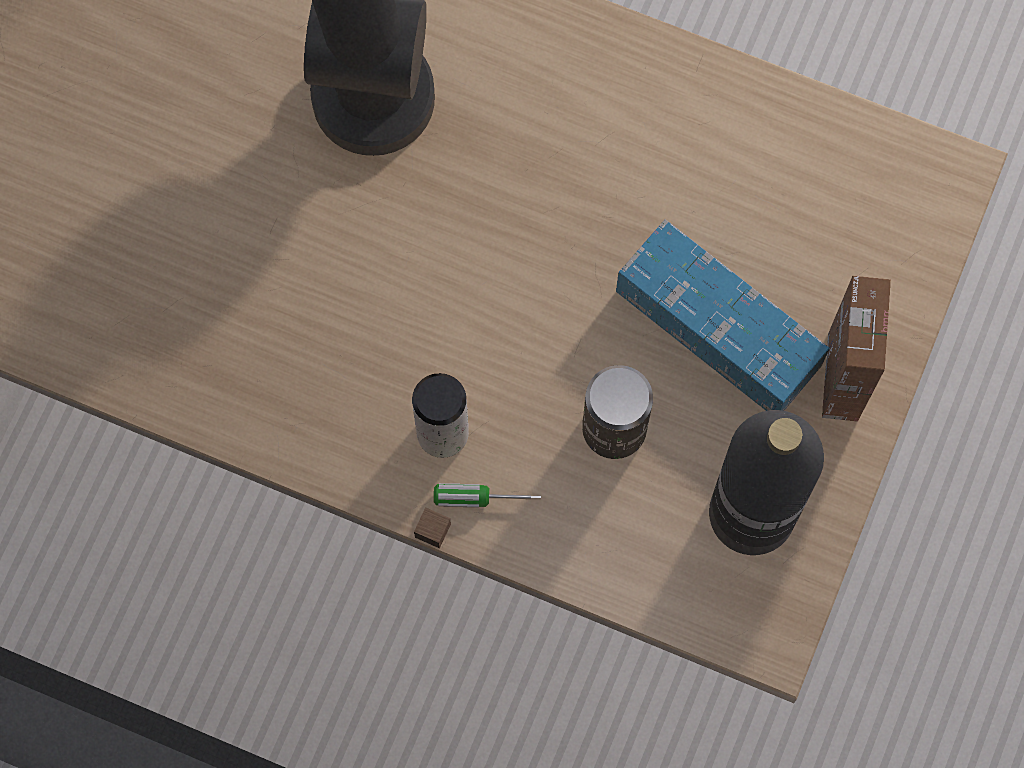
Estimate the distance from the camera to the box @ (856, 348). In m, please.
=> 2.34 m
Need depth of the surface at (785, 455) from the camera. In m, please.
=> 2.20 m
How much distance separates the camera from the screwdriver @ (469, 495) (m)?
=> 2.47 m
